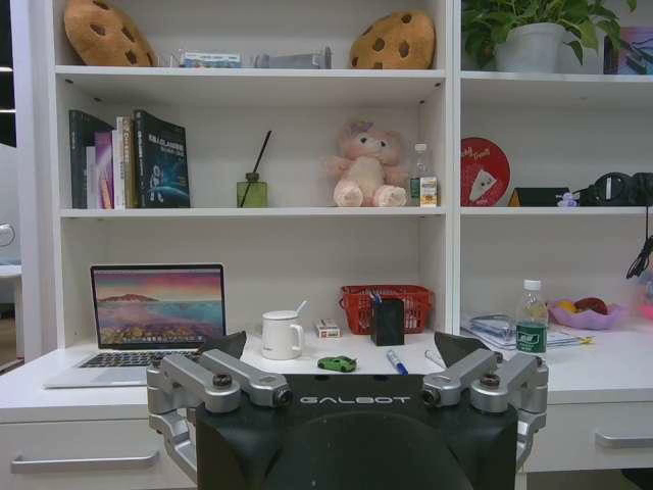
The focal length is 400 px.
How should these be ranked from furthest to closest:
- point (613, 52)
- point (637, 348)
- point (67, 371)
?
point (613, 52)
point (637, 348)
point (67, 371)

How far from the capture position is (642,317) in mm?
1265

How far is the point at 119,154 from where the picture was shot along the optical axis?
1011mm

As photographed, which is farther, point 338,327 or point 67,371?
point 338,327

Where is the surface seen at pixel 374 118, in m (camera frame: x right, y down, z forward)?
(0.165, -0.400, 1.231)

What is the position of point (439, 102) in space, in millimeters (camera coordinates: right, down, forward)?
(313, -388, 1059)

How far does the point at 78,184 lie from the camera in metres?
1.023

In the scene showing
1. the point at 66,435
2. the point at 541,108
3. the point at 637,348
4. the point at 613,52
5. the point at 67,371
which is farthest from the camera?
the point at 541,108

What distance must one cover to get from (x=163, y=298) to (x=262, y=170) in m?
0.501

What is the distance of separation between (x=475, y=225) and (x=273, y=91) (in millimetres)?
733

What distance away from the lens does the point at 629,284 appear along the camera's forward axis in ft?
4.214

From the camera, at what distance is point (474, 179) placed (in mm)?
1179

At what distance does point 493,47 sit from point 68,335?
1.362 meters

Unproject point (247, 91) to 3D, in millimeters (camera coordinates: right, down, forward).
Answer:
(-201, -426, 1078)

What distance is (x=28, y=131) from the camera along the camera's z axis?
118.1 centimetres

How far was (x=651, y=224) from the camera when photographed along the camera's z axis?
1.183 m

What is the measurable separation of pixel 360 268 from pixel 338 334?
10.08 inches

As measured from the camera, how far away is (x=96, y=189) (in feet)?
3.387

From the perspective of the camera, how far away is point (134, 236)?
1208 millimetres

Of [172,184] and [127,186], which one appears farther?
[172,184]

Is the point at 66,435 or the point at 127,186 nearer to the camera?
the point at 66,435

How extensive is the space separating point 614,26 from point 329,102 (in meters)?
0.775

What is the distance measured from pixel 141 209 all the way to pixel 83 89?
0.393m
